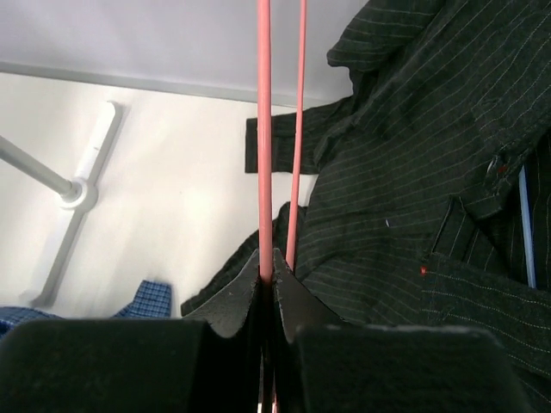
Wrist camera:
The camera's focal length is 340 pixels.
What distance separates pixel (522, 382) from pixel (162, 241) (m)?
About 0.479 metres
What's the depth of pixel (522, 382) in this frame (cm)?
About 16.9 centimetres
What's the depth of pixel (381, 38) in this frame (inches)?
About 13.5 inches
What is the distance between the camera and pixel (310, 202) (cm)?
About 49.3 centimetres
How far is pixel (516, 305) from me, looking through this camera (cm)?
About 15.1 centimetres
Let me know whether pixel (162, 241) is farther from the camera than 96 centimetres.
No
